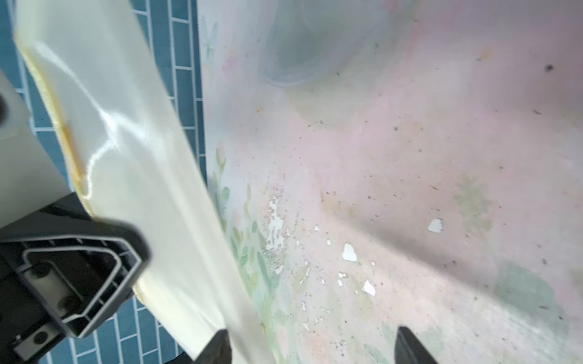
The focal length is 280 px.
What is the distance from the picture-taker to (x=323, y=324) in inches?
13.02

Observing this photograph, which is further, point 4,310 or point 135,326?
point 135,326

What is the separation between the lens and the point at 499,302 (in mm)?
168

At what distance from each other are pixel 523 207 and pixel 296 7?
27.5cm

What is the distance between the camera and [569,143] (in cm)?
13.2

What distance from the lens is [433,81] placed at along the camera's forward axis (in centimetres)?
18.7

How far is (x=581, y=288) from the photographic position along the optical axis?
0.135m

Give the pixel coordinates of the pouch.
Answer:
(108, 91)

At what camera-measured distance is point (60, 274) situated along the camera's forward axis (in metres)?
0.133

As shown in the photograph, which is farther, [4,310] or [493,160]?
[493,160]

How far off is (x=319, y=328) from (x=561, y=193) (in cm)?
27.7

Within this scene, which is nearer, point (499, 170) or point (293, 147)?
point (499, 170)

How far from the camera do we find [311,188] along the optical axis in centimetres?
32.1

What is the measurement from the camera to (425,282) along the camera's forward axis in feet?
0.689

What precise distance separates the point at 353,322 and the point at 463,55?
24.0 centimetres

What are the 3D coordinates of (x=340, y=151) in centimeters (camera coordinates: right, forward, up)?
(4.9, 27.3, 2.8)

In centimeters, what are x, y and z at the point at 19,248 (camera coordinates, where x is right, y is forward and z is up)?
(-11.8, 12.9, -2.7)

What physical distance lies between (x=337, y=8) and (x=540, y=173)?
201 millimetres
